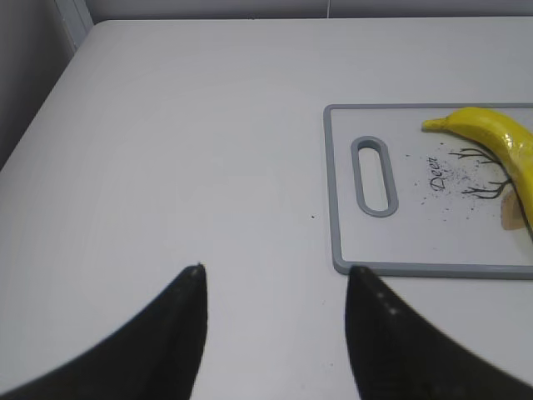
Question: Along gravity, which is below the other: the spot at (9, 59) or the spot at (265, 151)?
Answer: It's the spot at (265, 151).

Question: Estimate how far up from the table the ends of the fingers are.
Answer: I'd estimate 22.2 centimetres.

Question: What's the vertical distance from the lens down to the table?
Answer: It's 33.5 centimetres up.

